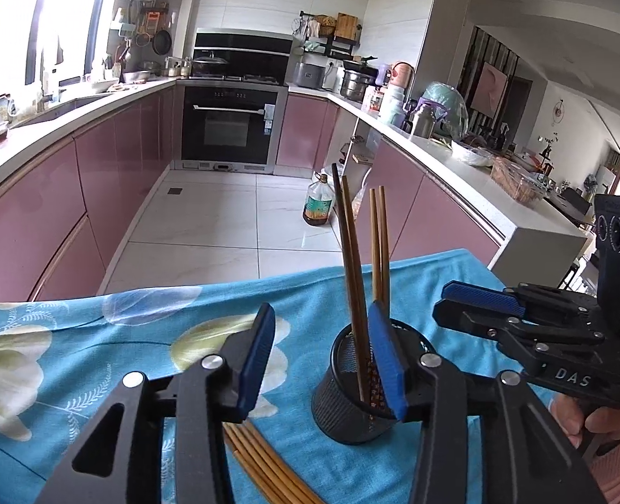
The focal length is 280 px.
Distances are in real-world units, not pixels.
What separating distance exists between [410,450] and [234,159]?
2.35 meters

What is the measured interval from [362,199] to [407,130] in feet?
1.42

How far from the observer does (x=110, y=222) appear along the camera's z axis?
3.491 ft

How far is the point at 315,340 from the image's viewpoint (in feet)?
0.98

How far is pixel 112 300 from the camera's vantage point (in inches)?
10.23

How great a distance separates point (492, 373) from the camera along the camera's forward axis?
0.930 feet

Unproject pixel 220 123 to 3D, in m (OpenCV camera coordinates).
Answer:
(-0.734, -1.027, 1.984)

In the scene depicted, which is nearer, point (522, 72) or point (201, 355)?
point (201, 355)

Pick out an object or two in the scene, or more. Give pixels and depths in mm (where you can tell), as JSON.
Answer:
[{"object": "oven", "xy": [228, 128], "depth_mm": 2025}, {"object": "black mesh utensil holder", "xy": [354, 388]}, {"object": "blue floral cloth", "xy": [94, 352]}, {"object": "oil bottle", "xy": [318, 204], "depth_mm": 1766}]

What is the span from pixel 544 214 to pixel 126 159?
1.86m

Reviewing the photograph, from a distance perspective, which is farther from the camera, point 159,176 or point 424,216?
point 159,176

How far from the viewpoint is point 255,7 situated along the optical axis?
5.763 feet

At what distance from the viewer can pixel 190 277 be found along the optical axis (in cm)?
128.4

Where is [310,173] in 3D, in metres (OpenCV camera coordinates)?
(0.002, -0.699, 2.406)

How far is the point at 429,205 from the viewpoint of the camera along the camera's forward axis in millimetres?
863

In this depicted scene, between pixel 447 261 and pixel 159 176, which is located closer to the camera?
pixel 447 261

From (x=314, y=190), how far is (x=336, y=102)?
0.68 metres

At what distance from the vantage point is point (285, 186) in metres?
2.24
